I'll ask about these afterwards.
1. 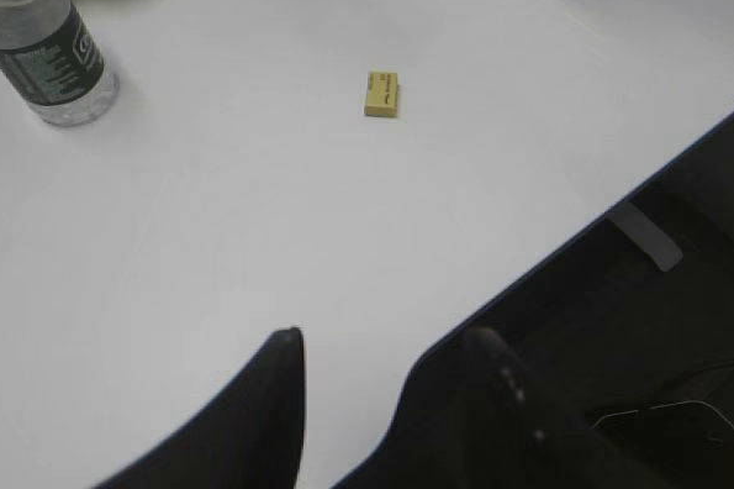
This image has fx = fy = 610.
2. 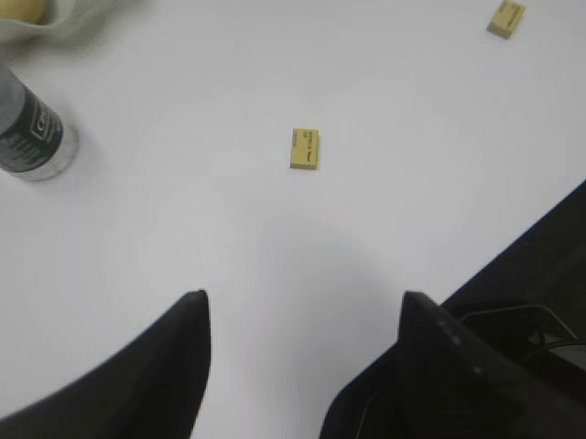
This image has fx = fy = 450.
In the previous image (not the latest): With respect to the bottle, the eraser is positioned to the right in the frame.
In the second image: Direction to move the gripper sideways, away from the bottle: right.
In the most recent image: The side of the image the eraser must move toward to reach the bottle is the left.
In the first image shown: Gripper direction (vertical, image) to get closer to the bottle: up.
